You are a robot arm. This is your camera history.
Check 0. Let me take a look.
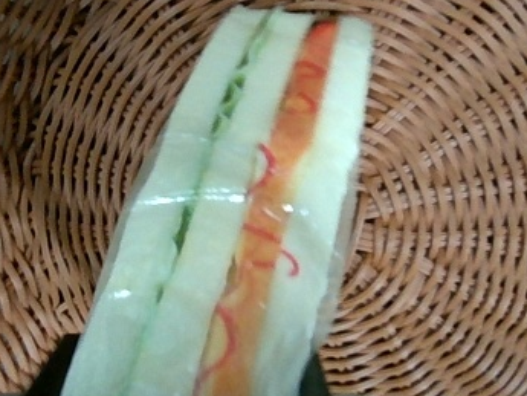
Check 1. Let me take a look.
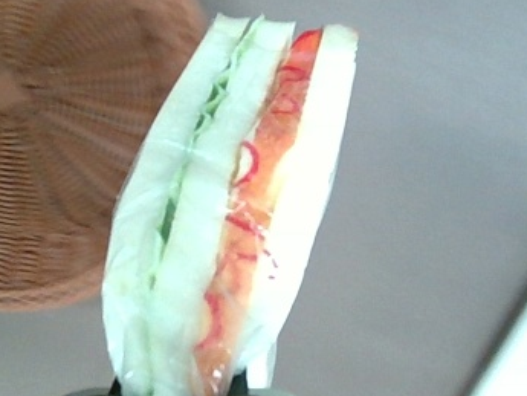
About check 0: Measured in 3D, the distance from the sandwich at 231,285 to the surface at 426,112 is 4.2 in.
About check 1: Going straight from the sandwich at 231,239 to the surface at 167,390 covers 1.3 in.
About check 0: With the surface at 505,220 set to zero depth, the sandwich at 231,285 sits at -3.0 in.
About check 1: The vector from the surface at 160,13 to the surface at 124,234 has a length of 10.9 in.
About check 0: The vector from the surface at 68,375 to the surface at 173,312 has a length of 1.0 in.
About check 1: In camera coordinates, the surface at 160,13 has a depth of 14.8 in.
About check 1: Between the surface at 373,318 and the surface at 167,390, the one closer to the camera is the surface at 167,390.
